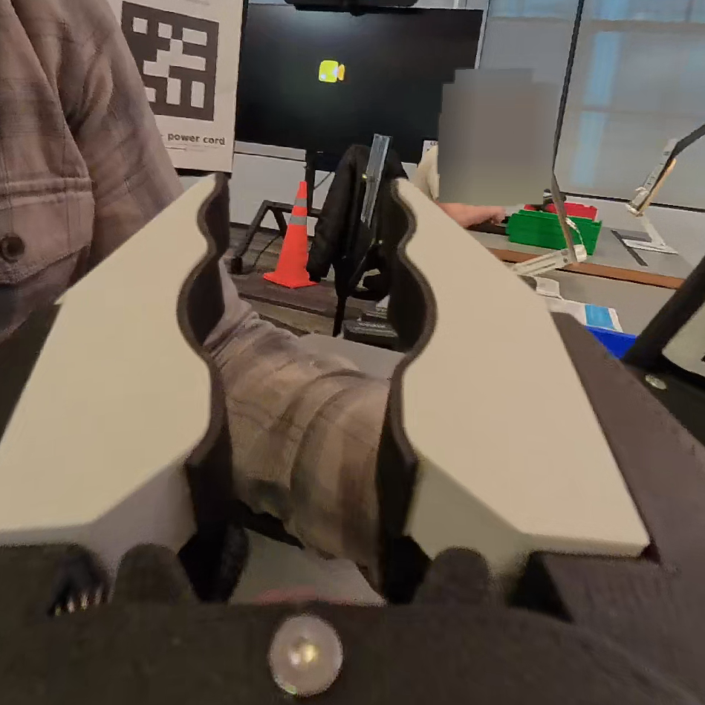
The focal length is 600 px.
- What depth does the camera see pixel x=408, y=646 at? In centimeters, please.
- 6 cm.
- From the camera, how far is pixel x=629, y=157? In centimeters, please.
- 478 cm.
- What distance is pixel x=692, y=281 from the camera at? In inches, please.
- 7 in.
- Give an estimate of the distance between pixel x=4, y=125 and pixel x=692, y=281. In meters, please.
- 0.28 m.
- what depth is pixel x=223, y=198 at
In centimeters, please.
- 12 cm.
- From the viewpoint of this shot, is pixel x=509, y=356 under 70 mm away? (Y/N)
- N.
